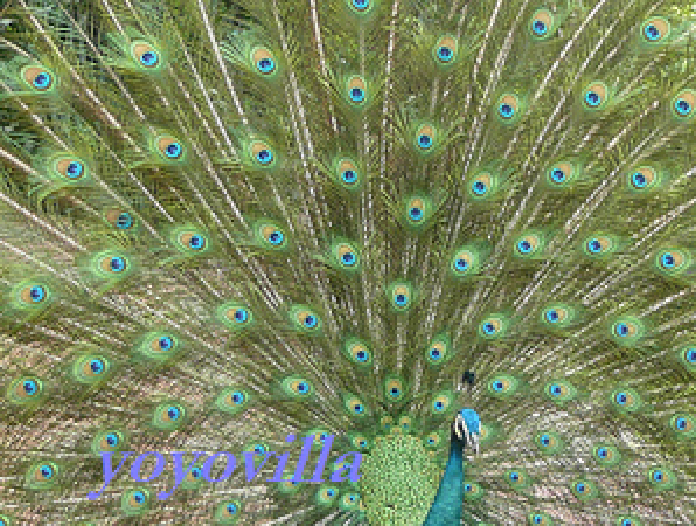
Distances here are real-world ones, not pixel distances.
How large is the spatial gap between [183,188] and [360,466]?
101 cm

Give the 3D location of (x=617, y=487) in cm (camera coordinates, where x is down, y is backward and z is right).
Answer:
(69, -371, 83)

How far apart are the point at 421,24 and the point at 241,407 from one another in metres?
1.30

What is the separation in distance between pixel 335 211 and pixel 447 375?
0.62 m

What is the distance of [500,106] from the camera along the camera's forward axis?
3.80m

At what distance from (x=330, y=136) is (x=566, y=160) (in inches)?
28.8

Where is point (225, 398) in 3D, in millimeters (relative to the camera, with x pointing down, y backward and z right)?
(406, -3744, -364)

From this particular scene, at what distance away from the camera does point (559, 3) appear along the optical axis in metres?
3.95

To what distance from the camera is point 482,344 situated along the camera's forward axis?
380 centimetres

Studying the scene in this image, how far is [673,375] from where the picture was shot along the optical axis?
372cm

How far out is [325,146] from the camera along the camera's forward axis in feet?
12.6

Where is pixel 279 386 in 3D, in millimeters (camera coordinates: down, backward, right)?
(379, -3802, -208)

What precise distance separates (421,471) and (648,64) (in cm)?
147

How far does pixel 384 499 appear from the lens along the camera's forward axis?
3.67 metres

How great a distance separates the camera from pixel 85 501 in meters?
3.69

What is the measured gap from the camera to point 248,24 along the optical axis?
13.1 ft

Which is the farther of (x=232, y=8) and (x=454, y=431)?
(x=232, y=8)

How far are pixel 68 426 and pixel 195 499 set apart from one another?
0.43 m

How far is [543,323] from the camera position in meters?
3.74
